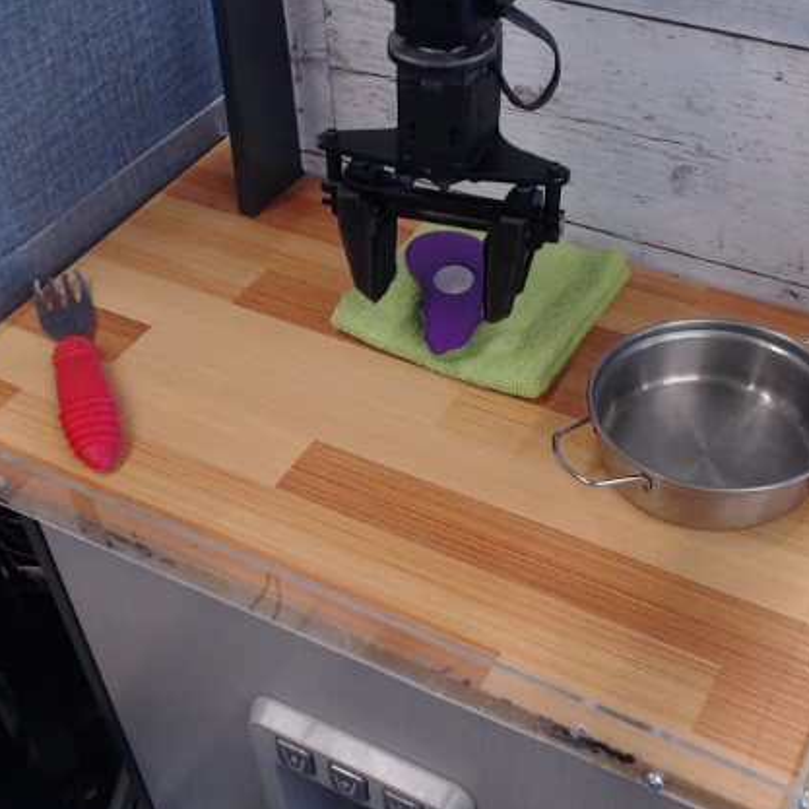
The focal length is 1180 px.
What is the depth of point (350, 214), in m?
0.477
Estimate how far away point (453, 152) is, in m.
0.447
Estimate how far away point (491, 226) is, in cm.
45.8
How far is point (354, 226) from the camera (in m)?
0.480
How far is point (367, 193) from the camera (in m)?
0.476
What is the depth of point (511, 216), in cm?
45.6
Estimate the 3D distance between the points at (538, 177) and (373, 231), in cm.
7.6
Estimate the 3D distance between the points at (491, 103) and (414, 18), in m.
0.057
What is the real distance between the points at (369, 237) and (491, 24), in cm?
9.6
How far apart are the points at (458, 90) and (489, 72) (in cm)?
2.9
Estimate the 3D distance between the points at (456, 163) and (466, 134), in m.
0.012
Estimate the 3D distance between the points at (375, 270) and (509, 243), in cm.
6.6
